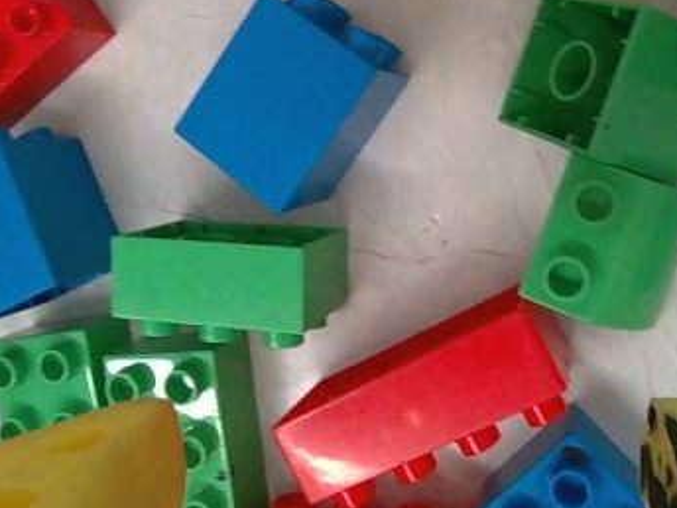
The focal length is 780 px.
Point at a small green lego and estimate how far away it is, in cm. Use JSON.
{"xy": [618, 225], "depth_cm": 15.3}
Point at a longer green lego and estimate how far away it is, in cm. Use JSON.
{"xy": [615, 81], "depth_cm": 15.0}
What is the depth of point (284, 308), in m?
0.17
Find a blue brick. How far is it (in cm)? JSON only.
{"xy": [16, 225], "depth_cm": 18.5}
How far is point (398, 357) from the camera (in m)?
0.18
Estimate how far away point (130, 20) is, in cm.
21.1
